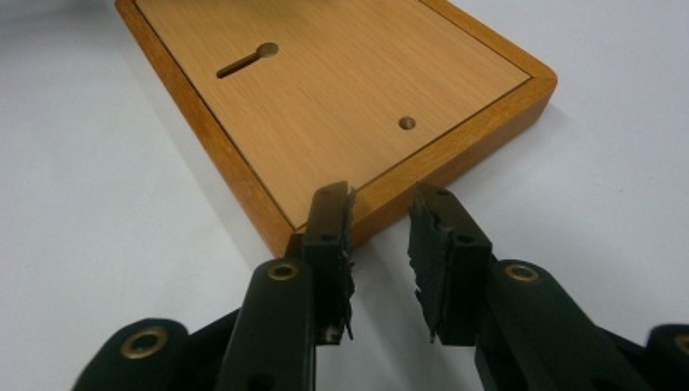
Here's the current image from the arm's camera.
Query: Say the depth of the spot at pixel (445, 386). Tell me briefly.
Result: From where the picture was taken, the spot at pixel (445, 386) is about 4.2 inches away.
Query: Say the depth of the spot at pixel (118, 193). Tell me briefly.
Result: From where the picture was taken, the spot at pixel (118, 193) is about 5.9 inches away.
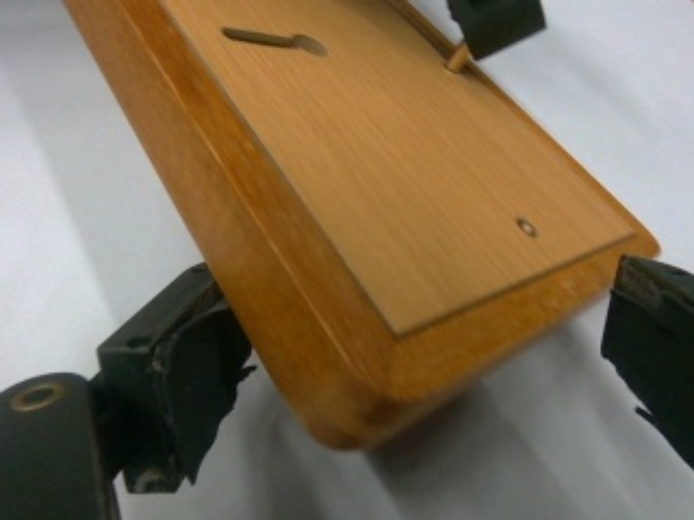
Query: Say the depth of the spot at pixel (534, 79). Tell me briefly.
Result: From where the picture was taken, the spot at pixel (534, 79) is about 7.9 inches away.
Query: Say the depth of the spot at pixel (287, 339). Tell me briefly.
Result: From where the picture was taken, the spot at pixel (287, 339) is about 2.8 inches away.
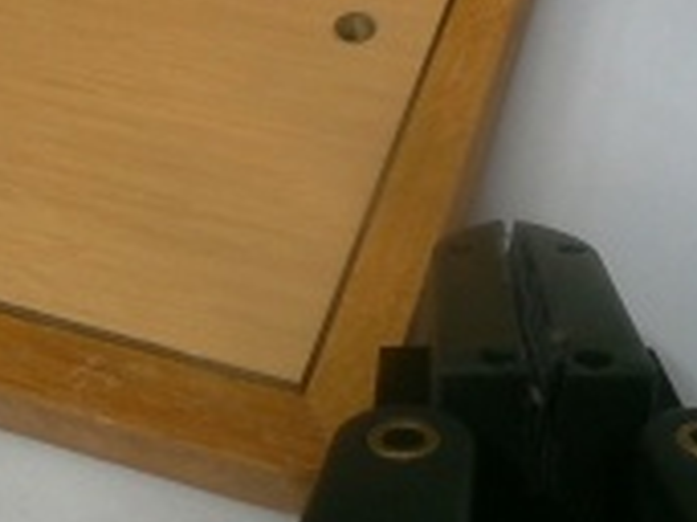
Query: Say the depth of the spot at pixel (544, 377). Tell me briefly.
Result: From where the picture was taken, the spot at pixel (544, 377) is about 3.0 inches away.
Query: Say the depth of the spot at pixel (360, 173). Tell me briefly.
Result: From where the picture was taken, the spot at pixel (360, 173) is about 4.3 inches away.
